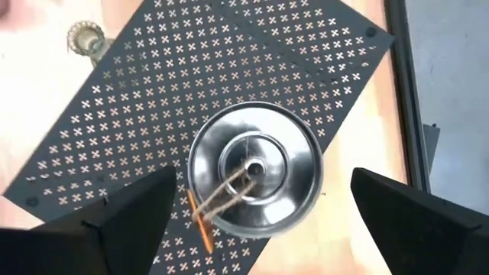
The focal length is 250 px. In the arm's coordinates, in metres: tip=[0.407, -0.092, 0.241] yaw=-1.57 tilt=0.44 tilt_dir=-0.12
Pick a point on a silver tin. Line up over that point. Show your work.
Silver tin: pixel (254, 168)
Where the gripper would land: (259, 174)
Offset right in the picture ≈ -0.003 m
Offset up in the picture ≈ 0.003 m
Picture right, in the arm's axes = (cos(yaw), sin(yaw)) = (cos(-1.57), sin(-1.57)) = (0.001, -1.000)
Picture up, in the arm's axes = (-sin(yaw), cos(yaw)) = (1.000, 0.001)
Move = offset right × picture right + offset up × picture up = -0.003 × (0.001, -1.000) + 0.003 × (1.000, 0.001) = (0.003, 0.003) m
New position = tip + move = (0.407, -0.092) + (0.003, 0.003) = (0.410, -0.089) m
Length of the move = √(0.003² + 0.003²) = 0.004 m
Lined up before moving (within 0.02 m)? 0.004 < 0.02, so yes
